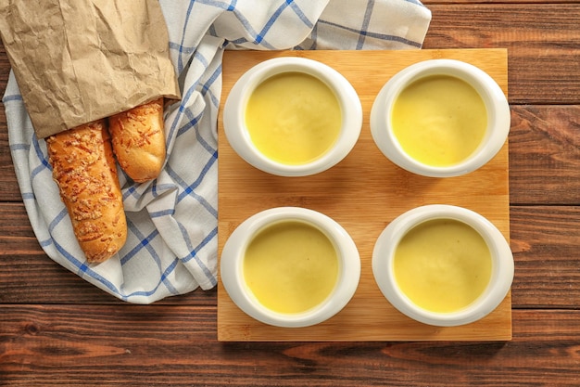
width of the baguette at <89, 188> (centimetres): 5.9
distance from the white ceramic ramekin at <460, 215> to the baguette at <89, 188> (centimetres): 37.7
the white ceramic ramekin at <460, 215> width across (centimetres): 14.0
